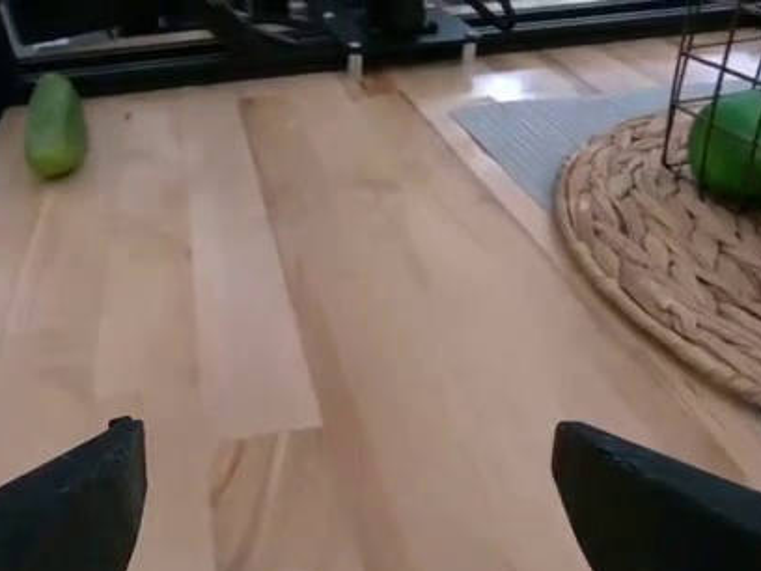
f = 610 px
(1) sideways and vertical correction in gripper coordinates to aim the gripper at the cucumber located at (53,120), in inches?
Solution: 7.3 in to the left / 2.0 in up.
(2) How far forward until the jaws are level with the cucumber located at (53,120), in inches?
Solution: 13.7 in.
